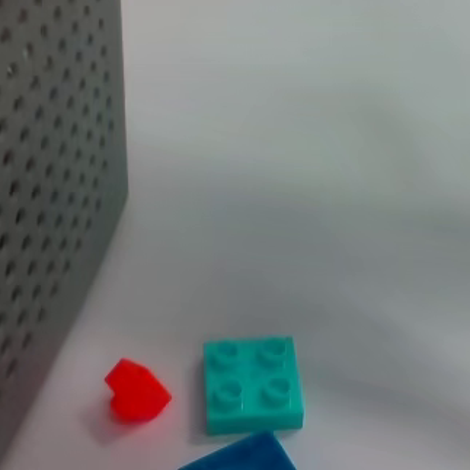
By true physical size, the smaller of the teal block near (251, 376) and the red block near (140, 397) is the red block.
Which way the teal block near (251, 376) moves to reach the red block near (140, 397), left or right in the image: left.
